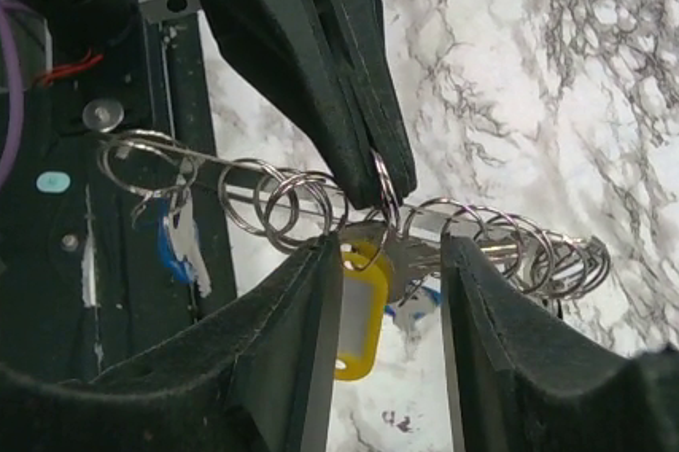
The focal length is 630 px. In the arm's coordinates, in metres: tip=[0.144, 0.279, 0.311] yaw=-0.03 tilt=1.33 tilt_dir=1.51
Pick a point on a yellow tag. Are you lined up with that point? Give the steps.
Yellow tag: pixel (364, 296)
Spot straight below the gripper: (382, 280)
Offset right in the image: about -0.005 m
Offset up in the image: about -0.003 m
Image right, in the arm's axes = (cos(yaw), sin(yaw)) = (cos(-0.03), sin(-0.03)) = (1.000, -0.030)
Image up, in the arm's axes = (-sin(yaw), cos(yaw)) = (0.030, 1.000)
Move = offset right * image right + offset up * image up = -0.005 * (1.000, -0.030) + (-0.003) * (0.030, 1.000) = (-0.005, -0.003) m
New position = tip + move = (0.144, 0.279) + (-0.005, -0.003) = (0.139, 0.276) m
Length of the move = sqrt((-0.005)^2 + (-0.003)^2) = 0.006 m
Lined up (within 0.02 m)? 0.006 < 0.02, so yes
